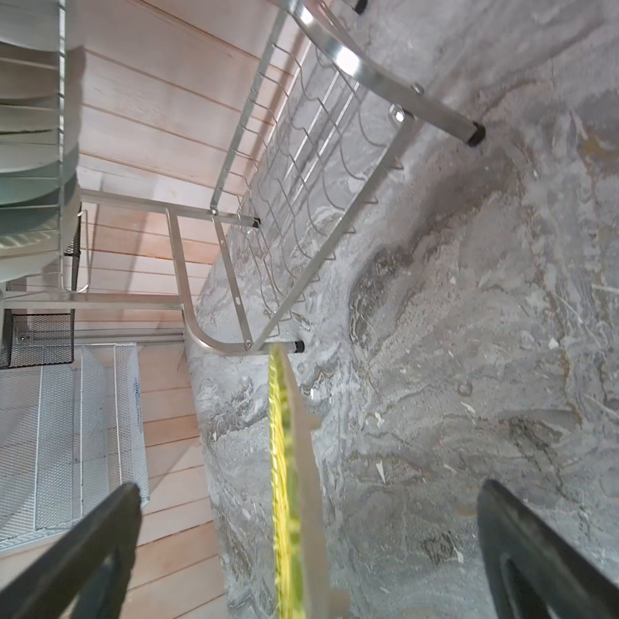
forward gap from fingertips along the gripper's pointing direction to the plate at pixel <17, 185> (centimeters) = 18
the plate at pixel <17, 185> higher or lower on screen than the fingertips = higher
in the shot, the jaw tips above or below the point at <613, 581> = above
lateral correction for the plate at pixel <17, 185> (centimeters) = left 20
